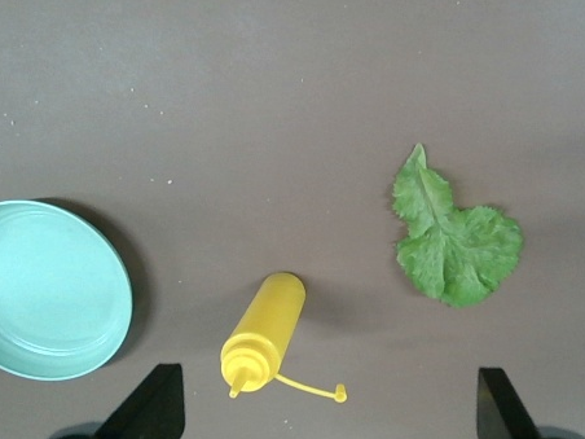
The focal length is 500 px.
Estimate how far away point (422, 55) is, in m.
0.470
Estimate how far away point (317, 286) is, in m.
0.526
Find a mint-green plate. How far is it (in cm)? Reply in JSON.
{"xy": [35, 288], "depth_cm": 52.8}
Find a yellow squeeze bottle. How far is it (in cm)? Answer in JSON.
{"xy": [265, 330], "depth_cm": 40.4}
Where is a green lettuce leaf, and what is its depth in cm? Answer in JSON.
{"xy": [456, 247], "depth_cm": 50.1}
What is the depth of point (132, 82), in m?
0.481
